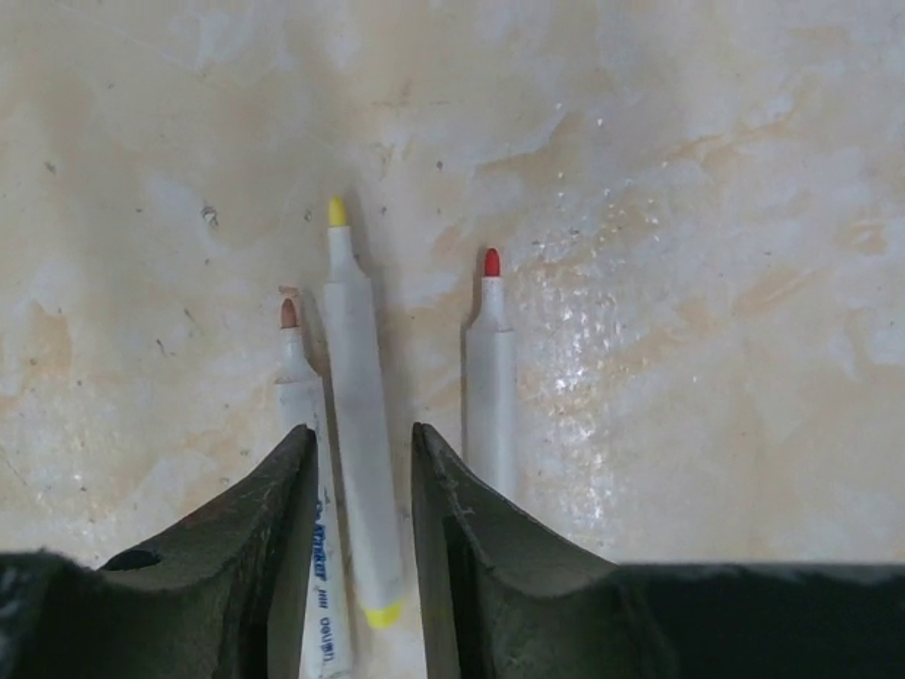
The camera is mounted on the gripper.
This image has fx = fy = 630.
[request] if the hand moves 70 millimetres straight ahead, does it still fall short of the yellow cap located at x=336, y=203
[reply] no
